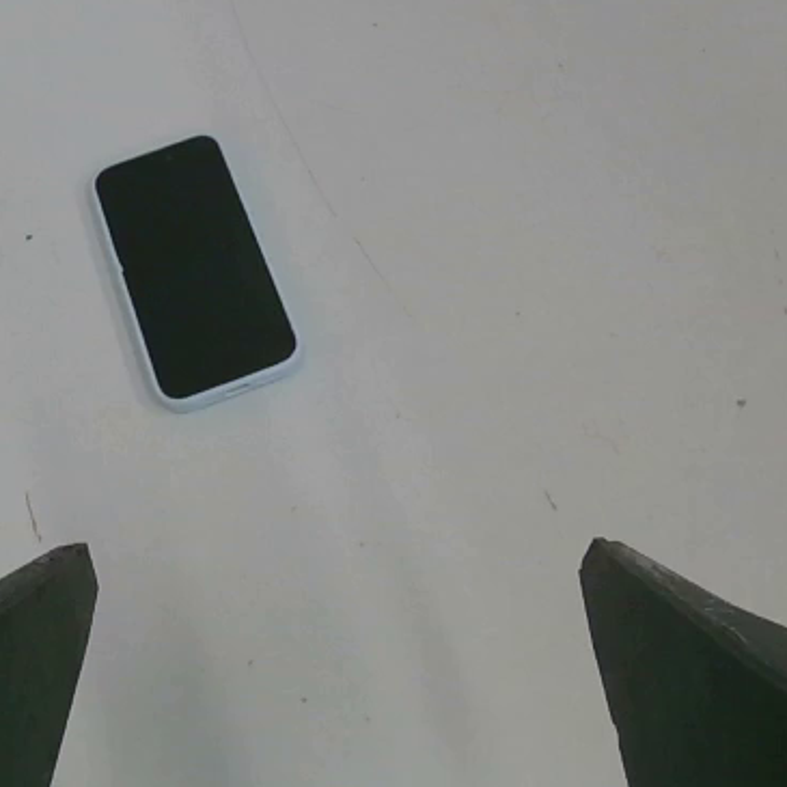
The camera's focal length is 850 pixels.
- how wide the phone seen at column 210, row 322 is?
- 7.1 cm
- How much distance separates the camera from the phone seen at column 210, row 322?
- 41.3 cm
